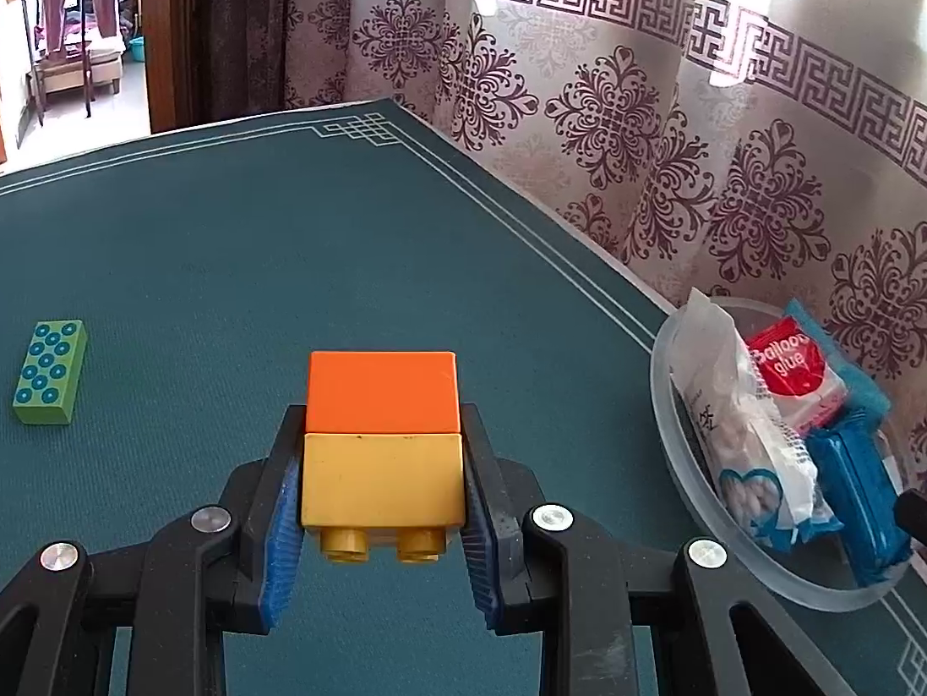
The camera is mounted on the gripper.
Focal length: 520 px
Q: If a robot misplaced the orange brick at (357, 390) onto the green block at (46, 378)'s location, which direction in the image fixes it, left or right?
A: right
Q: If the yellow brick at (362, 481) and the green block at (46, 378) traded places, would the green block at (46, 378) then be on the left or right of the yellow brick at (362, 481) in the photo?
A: right
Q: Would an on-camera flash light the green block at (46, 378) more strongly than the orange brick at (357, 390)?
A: no
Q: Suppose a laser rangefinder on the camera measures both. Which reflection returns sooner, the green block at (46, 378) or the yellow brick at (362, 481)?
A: the yellow brick
